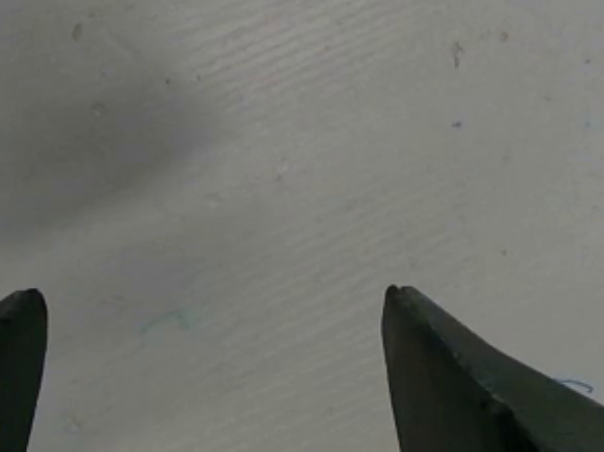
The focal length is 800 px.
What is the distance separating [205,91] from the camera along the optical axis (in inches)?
7.58

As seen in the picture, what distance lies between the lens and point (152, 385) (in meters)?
0.221

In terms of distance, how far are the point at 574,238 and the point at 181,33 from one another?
14.6 cm

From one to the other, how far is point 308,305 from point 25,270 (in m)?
0.079

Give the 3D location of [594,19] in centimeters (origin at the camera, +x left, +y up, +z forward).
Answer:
(-8.3, 5.9, 22.8)

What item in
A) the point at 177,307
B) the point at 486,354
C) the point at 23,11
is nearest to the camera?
the point at 486,354

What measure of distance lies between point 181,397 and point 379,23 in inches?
4.56

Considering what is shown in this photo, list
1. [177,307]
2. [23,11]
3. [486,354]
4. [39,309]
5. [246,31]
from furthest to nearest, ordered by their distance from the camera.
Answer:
[177,307], [246,31], [23,11], [39,309], [486,354]

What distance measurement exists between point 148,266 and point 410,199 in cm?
7.6

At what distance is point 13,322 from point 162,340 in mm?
92

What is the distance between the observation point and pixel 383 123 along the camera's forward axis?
215 millimetres

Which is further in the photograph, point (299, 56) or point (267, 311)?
point (267, 311)

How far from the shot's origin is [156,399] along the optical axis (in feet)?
0.732

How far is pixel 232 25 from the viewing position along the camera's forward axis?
188 millimetres

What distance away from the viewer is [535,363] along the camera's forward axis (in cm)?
27.6

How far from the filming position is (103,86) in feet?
0.598

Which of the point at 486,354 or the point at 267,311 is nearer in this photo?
the point at 486,354

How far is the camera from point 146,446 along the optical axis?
22.8cm

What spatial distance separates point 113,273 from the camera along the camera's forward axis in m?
0.202

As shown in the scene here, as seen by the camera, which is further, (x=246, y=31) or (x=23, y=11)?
(x=246, y=31)

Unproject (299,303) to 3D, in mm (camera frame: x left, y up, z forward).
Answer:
(1, -22, 229)

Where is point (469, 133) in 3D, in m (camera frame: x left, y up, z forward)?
(-0.047, 0.026, 0.227)

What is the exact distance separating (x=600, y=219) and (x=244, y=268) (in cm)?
12.0
